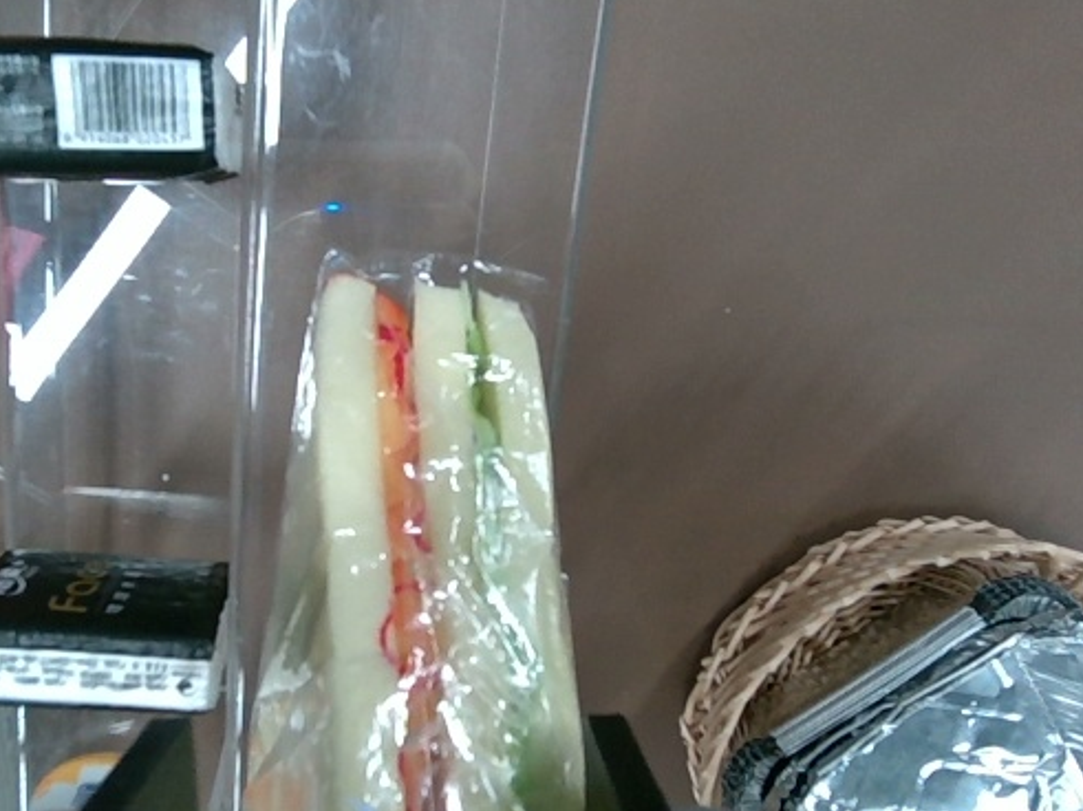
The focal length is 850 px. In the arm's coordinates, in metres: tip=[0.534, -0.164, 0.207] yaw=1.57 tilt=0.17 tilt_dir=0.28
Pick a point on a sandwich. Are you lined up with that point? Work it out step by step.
Sandwich: pixel (417, 785)
Where the gripper would land: (395, 738)
Error right in the picture ≈ 0.004 m
Error up in the picture ≈ 0.000 m
Picture right, in the arm's axes = (cos(yaw), sin(yaw)) = (cos(1.57), sin(1.57)) = (0.001, 1.000)
Picture up, in the arm's axes = (-sin(yaw), cos(yaw)) = (-1.000, 0.001)
Move = error right × picture right + error up × picture up = 0.004 × (0.001, 1.000) + 0.000 × (-1.000, 0.001) = (0.000, 0.004) m
New position = tip + move = (0.534, -0.164) + (0.000, 0.004) = (0.534, -0.160) m
Distance to move = √(0.000² + 0.004²) = 0.004 m
Lined up (within 0.02 m)? 0.004 < 0.02, so yes
